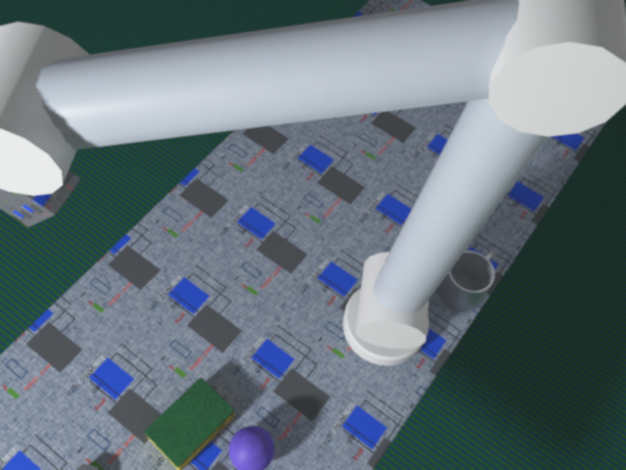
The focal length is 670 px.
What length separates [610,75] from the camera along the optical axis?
19.64 inches

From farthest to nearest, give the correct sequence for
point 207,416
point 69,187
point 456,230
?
point 207,416 → point 69,187 → point 456,230

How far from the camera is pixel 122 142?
1.956ft

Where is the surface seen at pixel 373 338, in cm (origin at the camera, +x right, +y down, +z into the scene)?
(9.2, 15.7, 102.2)

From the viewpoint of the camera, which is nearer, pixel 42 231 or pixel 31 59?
pixel 31 59

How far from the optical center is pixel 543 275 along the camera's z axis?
6.813 ft

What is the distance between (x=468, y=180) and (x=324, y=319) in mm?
508

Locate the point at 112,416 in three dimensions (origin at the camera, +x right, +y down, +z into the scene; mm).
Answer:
(-306, 278, 1025)

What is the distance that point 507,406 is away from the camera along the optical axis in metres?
1.87

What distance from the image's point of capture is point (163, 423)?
3.252ft

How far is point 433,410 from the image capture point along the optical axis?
185.2 centimetres

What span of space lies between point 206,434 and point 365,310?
29.6cm

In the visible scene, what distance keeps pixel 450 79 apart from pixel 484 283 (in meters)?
0.66

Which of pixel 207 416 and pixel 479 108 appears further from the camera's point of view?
pixel 207 416

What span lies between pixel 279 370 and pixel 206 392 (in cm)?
12.3

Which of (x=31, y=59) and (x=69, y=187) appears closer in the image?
(x=31, y=59)

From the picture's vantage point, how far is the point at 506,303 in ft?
6.64

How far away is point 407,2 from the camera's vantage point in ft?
4.94

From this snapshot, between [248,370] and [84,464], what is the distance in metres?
0.28

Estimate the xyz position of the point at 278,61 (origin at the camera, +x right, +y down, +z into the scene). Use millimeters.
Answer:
(-28, -140, 541)

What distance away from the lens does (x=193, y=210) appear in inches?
47.70

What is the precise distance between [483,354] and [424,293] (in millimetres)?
1118

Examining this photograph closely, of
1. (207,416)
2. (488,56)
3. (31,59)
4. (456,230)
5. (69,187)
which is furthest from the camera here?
(207,416)
